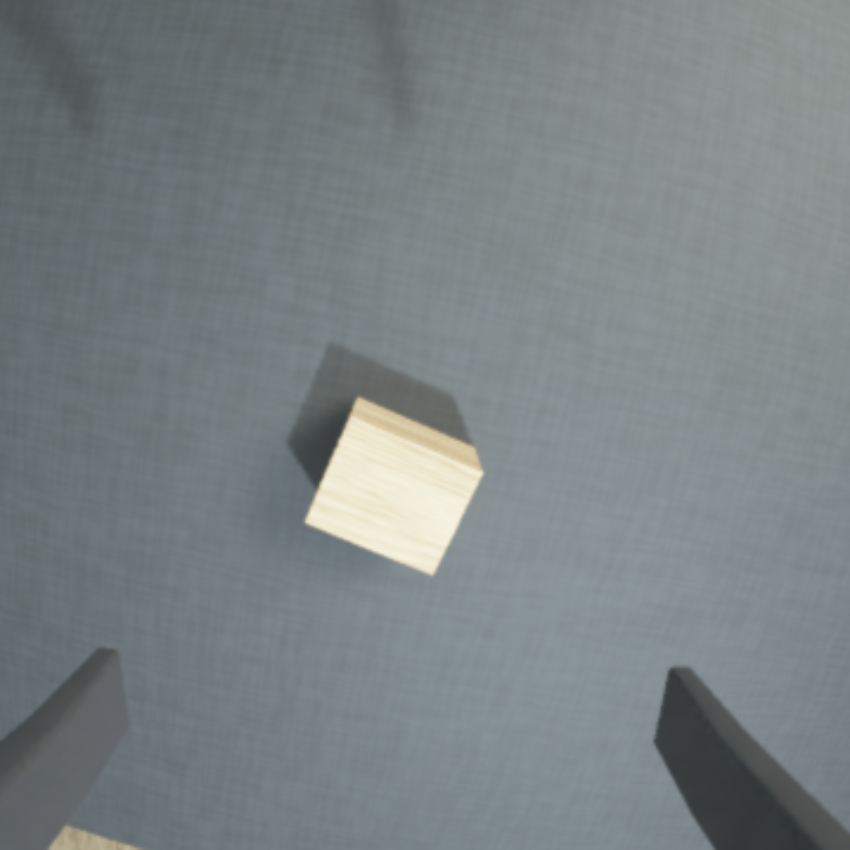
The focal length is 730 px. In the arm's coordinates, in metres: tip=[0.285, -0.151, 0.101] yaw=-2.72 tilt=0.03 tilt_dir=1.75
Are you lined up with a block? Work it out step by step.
Block: at (396, 486)
Where the gripper would land: (402, 471)
Gap right in the picture ≈ -0.001 m
Gap up in the picture ≈ -0.005 m
Picture right, in the arm's axes = (cos(yaw), sin(yaw)) = (cos(-2.72), sin(-2.72)) = (-0.912, -0.409)
Picture up, in the arm's axes = (-sin(yaw), cos(yaw)) = (0.409, -0.912)
Move = gap right × picture right + gap up × picture up = -0.001 × (-0.912, -0.409) + (-0.005) × (0.409, -0.912) = (-0.001, 0.005) m
Target = tip + move = (0.285, -0.151) + (-0.001, 0.005) = (0.284, -0.146) m
Length of the move = √((-0.001)² + 0.005²) = 0.005 m
Lined up (within 0.02 m)? 0.005 < 0.02, so yes
